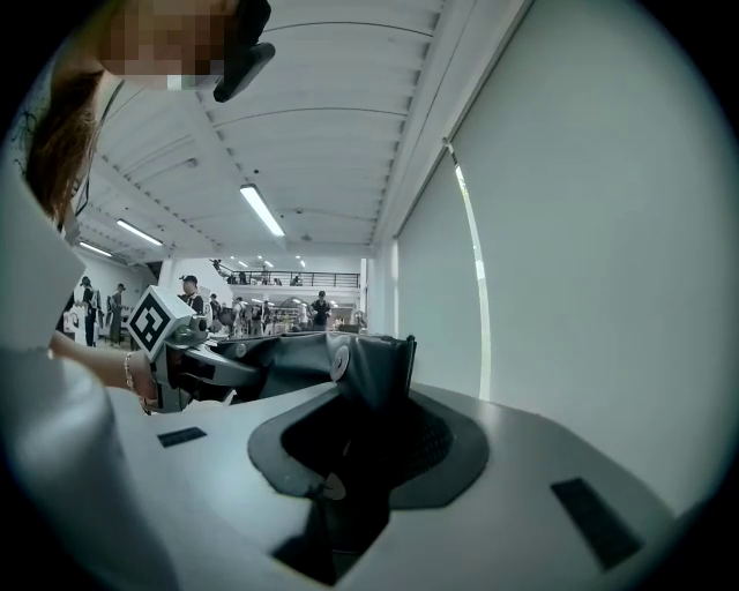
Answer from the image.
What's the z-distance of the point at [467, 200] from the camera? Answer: 0.99 meters
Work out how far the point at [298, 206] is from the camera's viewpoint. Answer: 2.42 meters
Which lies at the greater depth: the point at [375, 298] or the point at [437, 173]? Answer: the point at [375, 298]
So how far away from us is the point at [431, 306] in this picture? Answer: 1.56 meters
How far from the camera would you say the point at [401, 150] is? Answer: 1.43 meters
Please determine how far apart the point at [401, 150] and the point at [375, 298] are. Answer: 2.19 meters
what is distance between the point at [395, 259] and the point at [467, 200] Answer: 1.81 meters
